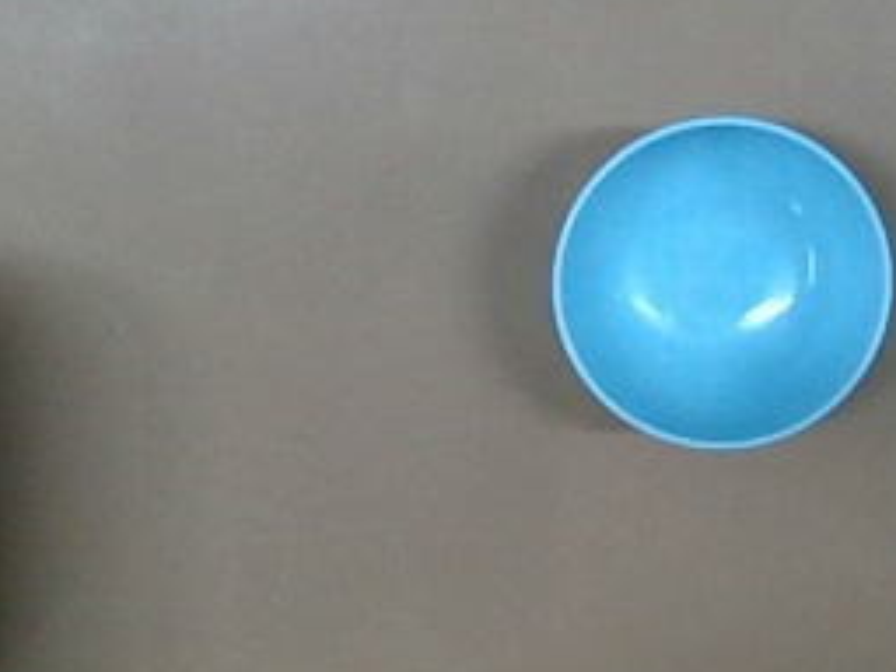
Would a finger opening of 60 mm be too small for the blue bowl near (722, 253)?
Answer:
Yes.
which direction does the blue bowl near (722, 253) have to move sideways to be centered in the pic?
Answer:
Left.
